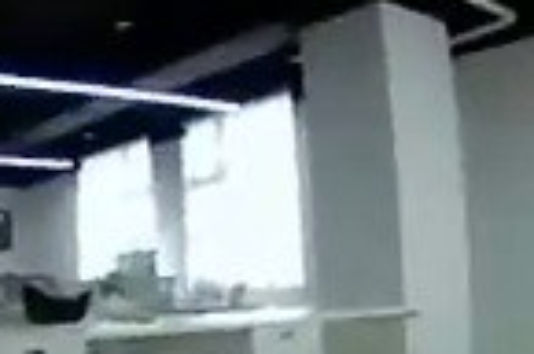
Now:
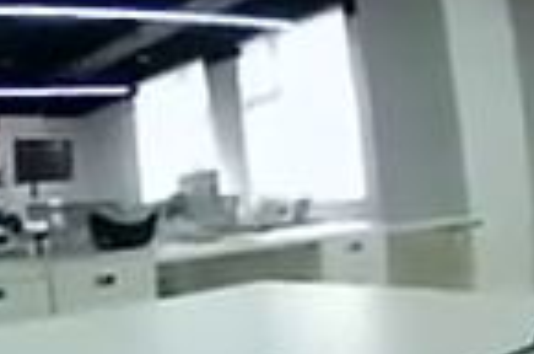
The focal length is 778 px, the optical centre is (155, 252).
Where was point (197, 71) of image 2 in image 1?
[141, 150]
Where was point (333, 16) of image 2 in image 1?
[280, 101]
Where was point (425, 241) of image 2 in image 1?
[359, 331]
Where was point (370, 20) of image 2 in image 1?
[316, 106]
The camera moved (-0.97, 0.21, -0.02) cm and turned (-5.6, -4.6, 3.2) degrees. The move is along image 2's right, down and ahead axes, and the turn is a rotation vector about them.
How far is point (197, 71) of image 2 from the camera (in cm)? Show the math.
Match in image 1: (141, 150)
Lens distortion: small
Without the rotation = (141, 150) rotated by (5.6, 4.6, -3.2) degrees = (196, 70)
Parallax in x = 196 − 197 = -1 px, too small to triangulate
Estimated depth ≈ 618.8 cm
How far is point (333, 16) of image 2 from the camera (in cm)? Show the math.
Match in image 1: (280, 101)
Lens distortion: too large to triangulate
Estimated depth ≈ 579.2 cm
